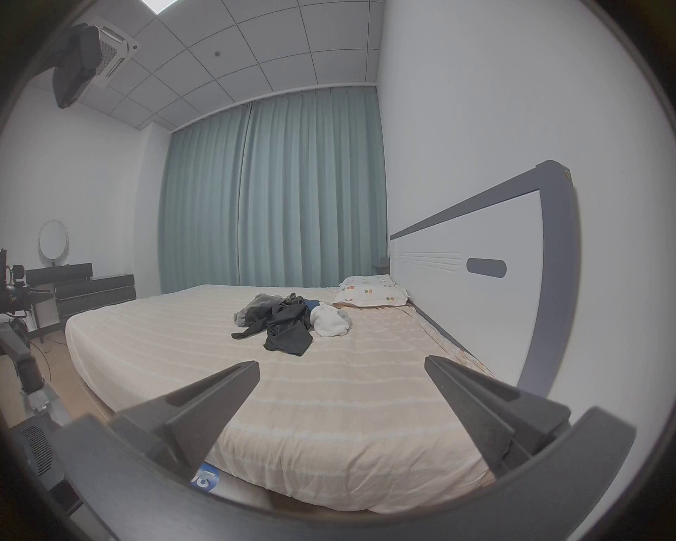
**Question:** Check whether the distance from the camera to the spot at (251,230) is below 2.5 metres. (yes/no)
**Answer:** yes

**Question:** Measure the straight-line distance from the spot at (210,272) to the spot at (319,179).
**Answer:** about 1.8 metres

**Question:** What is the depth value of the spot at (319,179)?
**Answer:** about 1.9 metres

